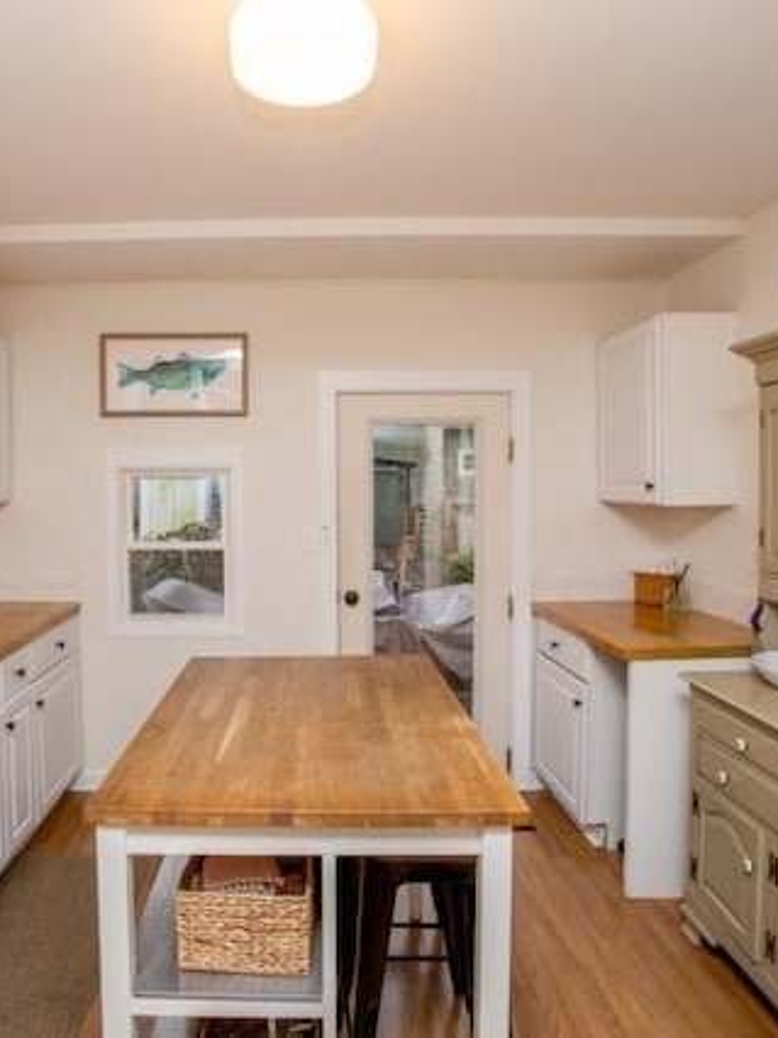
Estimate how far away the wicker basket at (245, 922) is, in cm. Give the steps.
Endpoints: (175, 916), (315, 916)
Physical span ≈ 29.4 cm
Apparent span = 315 - 175 = 140 px
Focal length ≈ 730 px
Depth = focal length * physical span / apparent span = 730 * 29.4 / 140 = 153.3 cm
